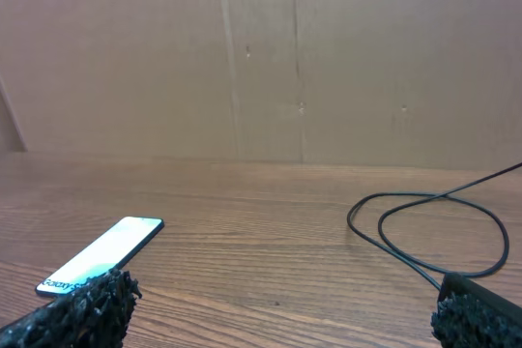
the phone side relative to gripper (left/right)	left
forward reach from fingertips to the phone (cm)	26.3
